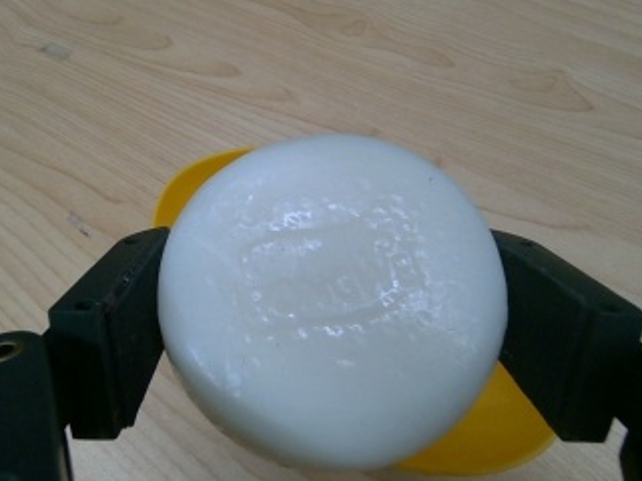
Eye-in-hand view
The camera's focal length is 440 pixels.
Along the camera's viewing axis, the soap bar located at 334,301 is 7.2 cm out.
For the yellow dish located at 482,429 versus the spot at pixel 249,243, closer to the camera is the spot at pixel 249,243.
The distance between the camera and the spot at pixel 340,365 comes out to 6.9 cm.
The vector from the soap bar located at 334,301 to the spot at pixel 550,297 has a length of 3.9 cm.
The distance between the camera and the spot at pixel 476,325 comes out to 7.4 cm.
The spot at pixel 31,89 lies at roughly 23.4 cm from the camera.
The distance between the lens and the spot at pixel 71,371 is 6.5 cm.
